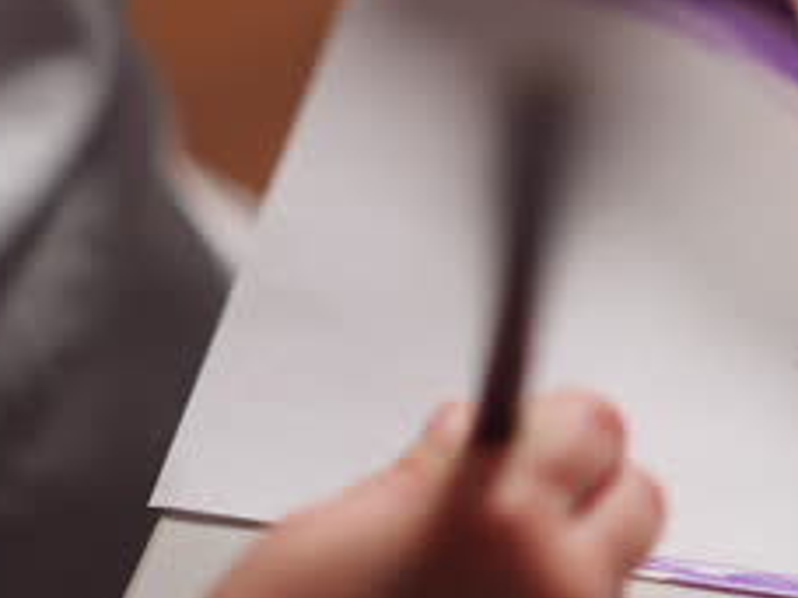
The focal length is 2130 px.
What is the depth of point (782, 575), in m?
0.500
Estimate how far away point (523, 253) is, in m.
0.417
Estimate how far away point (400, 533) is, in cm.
43.1
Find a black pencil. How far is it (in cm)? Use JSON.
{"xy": [523, 236], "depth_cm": 41.5}
